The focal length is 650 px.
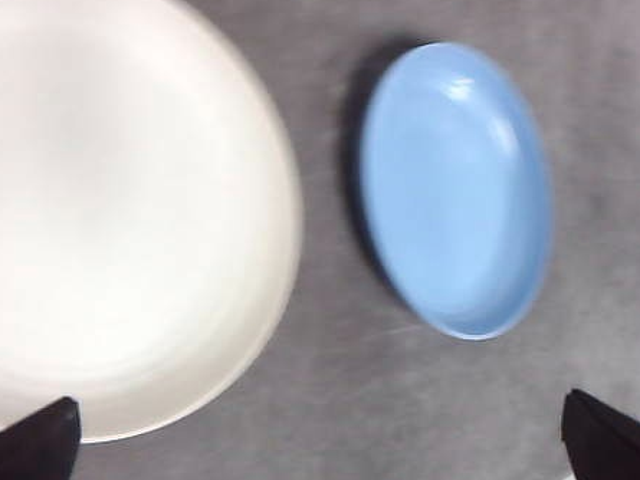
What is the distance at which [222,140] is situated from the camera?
341mm

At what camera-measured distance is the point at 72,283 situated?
11.30 inches

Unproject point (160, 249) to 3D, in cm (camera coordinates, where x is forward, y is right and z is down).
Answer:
(31.6, -7.7, 0.5)

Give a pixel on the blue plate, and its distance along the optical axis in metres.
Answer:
[458,191], 0.463 metres

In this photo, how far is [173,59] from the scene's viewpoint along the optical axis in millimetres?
326

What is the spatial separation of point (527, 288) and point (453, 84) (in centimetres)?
15.7

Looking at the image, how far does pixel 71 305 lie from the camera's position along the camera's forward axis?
11.25 inches

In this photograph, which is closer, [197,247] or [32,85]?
[32,85]

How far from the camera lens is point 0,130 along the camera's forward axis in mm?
274

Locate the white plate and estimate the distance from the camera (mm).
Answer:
(55,181), 286 mm

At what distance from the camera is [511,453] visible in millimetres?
489

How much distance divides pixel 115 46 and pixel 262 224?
4.43 inches

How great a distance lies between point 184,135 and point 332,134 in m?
0.103

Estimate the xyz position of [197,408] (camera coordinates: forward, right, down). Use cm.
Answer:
(29.7, -5.6, 7.7)

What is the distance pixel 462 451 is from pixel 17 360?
0.304 meters

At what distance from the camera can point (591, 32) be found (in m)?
0.635

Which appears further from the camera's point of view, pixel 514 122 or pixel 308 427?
pixel 514 122

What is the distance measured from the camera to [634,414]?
62.5cm

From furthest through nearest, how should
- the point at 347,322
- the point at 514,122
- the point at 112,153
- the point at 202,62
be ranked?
the point at 514,122 > the point at 347,322 > the point at 202,62 > the point at 112,153
